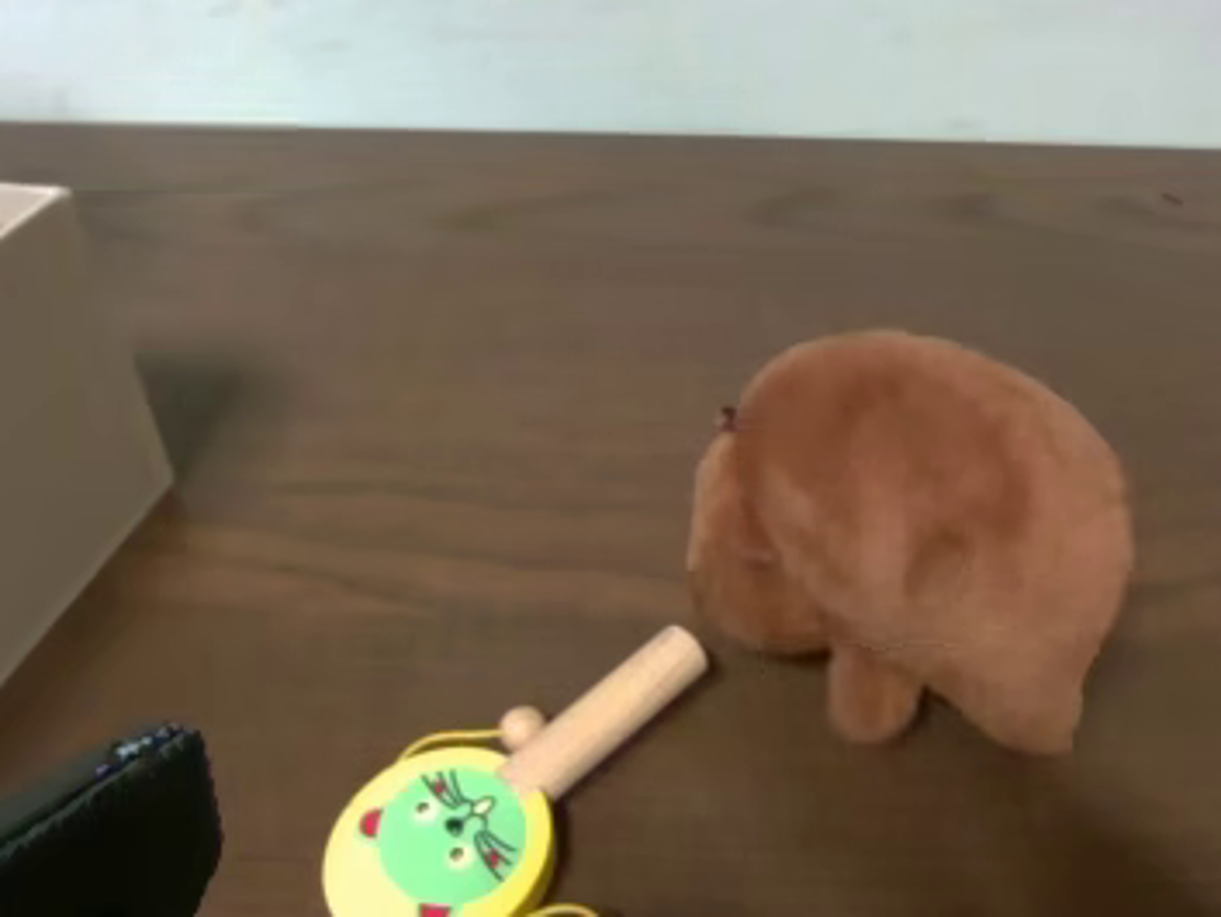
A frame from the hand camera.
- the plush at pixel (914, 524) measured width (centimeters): 10.4
